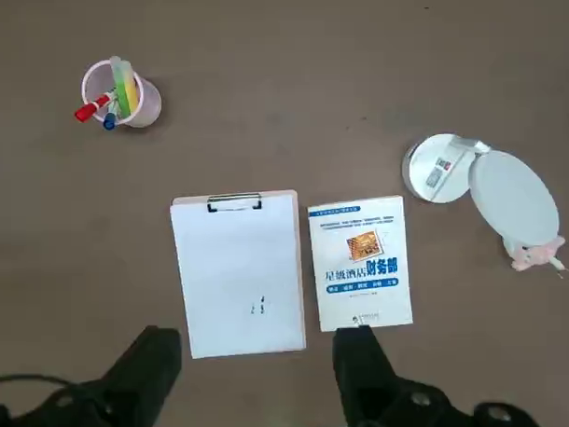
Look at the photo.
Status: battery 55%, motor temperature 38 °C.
What's the distance to the spot at pixel (510, 112) from the camera position? Roughly 63.3 centimetres.
How far away from the viewer does the book near (361, 263) sit? Roughly 65.3 centimetres.
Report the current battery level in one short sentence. The battery level is 55%.
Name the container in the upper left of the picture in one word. Cup
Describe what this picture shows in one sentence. A brown surface seen from above holds a cup of markers, a clipboard with white paper, a book with a white and blue cover, and a white round object with a pink figure beside it, with two dark gripper parts at the bottom edge.
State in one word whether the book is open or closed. Closed
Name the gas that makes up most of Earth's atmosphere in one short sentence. Nitrogen makes up most of Earth's atmosphere.
